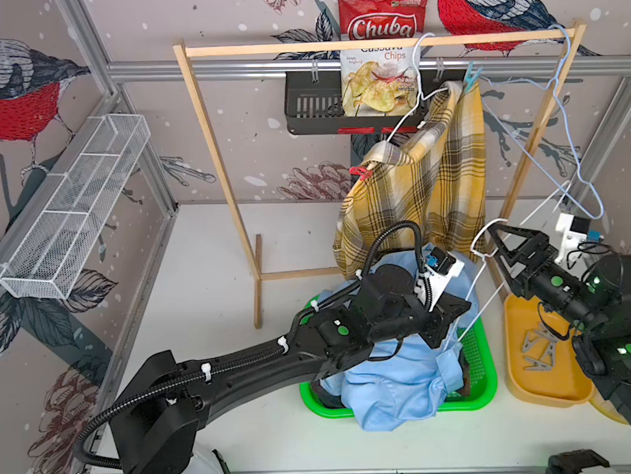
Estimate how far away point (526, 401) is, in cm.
84.3
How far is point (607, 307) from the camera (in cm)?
53.8
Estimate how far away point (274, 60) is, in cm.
97.7
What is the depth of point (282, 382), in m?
0.52
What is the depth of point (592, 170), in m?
1.18
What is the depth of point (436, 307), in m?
0.64
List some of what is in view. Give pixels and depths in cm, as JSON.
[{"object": "teal clothespin", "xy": [471, 77], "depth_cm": 79.5}, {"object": "red clothespin", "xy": [364, 175], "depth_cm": 69.3}, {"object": "white wire mesh basket", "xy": [43, 270], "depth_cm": 69.8}, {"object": "red Chuba chips bag", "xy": [374, 83], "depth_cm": 87.3}]
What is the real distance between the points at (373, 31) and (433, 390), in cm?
71.3
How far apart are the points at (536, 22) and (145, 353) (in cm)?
112.8
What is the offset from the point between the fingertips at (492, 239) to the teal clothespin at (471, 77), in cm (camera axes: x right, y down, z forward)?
-0.9, -30.5, 8.8
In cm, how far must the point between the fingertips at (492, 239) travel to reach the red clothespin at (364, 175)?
24.1
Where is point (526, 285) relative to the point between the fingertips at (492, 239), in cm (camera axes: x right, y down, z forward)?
2.3, 6.9, -7.9
